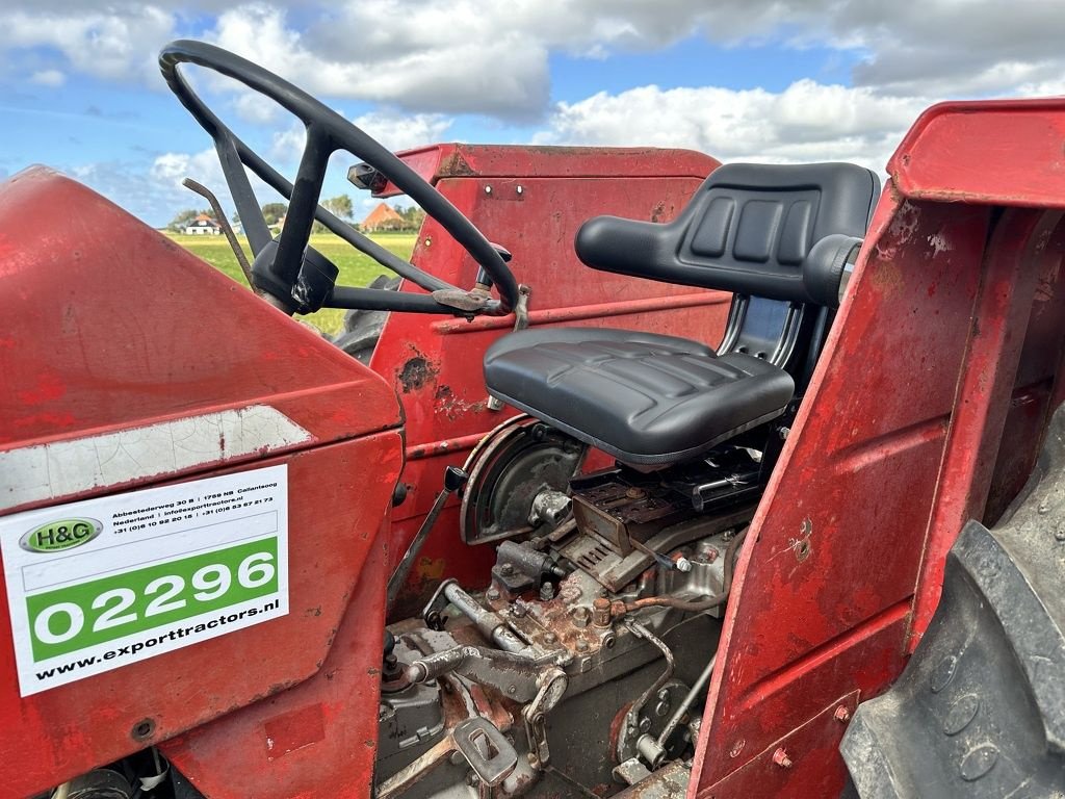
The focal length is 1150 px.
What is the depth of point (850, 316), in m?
1.25
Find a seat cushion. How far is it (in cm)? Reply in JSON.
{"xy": [635, 390], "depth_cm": 162.3}
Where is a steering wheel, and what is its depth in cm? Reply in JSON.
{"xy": [293, 251], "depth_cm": 129.2}
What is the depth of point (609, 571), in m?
1.70
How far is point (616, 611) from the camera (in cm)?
164.1
